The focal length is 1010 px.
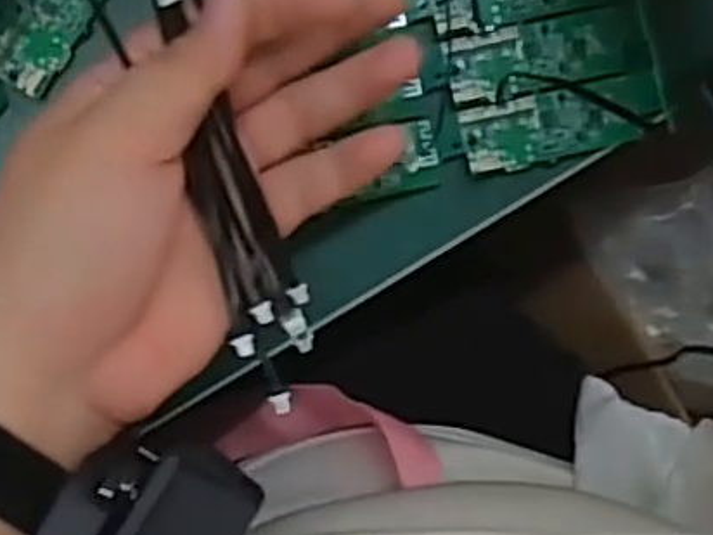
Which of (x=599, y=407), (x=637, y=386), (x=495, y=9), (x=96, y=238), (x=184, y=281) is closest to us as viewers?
(x=96, y=238)

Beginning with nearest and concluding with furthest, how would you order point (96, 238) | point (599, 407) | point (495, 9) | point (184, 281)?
point (96, 238) → point (184, 281) → point (495, 9) → point (599, 407)

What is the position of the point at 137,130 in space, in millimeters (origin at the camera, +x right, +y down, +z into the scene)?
(-57, -35, 255)

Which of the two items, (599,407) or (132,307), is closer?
(132,307)

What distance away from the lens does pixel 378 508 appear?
36.6cm

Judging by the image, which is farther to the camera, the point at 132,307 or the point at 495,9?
the point at 495,9

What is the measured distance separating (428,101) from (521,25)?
0.04m

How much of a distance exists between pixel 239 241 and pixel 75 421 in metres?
0.07

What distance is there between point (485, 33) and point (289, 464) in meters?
0.19

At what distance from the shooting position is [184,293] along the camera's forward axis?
28.2cm

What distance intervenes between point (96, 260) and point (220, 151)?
0.06m

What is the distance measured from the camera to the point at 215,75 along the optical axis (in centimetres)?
27.0

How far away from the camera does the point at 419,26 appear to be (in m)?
0.35

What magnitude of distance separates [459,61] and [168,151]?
0.13 metres

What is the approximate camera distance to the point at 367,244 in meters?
0.34

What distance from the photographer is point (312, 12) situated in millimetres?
280

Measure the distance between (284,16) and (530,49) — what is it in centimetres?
10.4

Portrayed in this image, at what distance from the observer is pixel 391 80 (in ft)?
0.97

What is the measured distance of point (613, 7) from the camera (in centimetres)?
35.1

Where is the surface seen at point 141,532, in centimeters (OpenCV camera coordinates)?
(-5.4, 6.5, 25.2)

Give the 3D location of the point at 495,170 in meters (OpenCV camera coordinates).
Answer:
(0.047, -0.033, 0.349)

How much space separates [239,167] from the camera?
297 mm

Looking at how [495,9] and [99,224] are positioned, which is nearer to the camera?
[99,224]
